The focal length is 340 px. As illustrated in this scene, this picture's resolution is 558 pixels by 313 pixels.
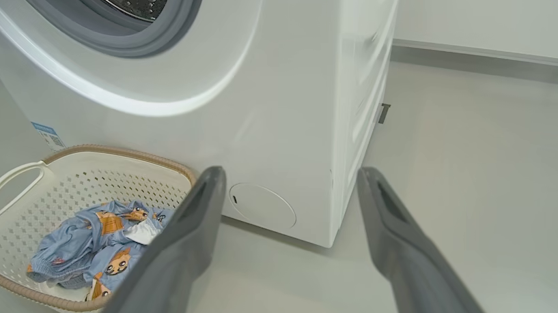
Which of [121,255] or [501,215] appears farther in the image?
[501,215]

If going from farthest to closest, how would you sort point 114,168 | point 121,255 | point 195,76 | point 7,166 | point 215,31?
point 7,166 > point 114,168 > point 121,255 > point 195,76 > point 215,31

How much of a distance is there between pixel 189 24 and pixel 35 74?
0.987 feet

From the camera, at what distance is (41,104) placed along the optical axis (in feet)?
1.778

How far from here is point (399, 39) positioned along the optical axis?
892mm

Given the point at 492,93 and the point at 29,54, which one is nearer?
the point at 29,54

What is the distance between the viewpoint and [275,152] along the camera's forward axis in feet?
1.343

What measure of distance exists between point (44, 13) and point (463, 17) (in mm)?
849

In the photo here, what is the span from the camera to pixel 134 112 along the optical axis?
46.3 centimetres

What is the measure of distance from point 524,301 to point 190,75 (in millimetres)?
537

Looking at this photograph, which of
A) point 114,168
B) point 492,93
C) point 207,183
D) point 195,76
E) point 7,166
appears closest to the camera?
point 207,183

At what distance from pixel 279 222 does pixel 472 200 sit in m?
0.351

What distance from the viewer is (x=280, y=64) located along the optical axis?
1.085 ft

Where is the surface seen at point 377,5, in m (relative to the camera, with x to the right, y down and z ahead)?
(0.121, -0.188, 0.423)

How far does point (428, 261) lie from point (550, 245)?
59.1cm

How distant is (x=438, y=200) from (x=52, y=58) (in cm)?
66.4

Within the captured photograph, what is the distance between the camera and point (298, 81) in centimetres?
33.5

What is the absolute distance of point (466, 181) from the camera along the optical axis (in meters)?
0.624

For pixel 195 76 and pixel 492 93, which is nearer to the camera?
pixel 195 76

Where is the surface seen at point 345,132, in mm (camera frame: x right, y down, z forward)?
(79, -29, 406)

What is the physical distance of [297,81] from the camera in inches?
13.19

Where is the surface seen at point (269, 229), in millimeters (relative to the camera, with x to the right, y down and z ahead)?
(-18, 116, 529)

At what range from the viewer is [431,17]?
834mm
